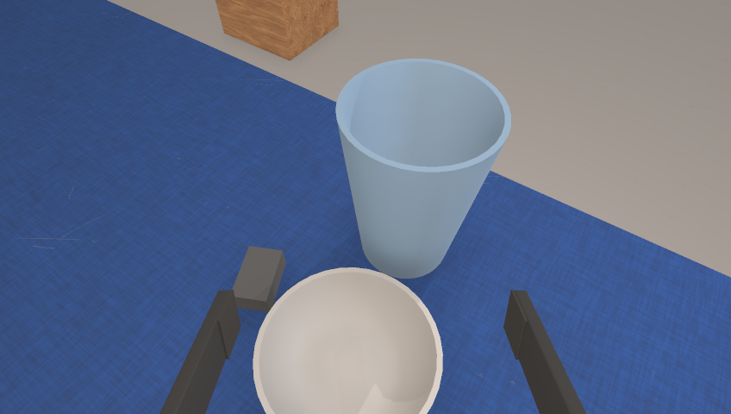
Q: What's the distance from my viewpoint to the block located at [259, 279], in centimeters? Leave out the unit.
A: 25.3
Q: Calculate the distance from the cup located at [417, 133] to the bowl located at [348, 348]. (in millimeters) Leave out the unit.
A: 132
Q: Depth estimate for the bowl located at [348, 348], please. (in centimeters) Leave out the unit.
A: 23.9
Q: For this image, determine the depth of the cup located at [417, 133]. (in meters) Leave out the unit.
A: 0.255
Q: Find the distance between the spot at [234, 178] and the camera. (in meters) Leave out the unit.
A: 0.323
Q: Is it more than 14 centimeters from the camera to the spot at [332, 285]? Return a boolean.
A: True
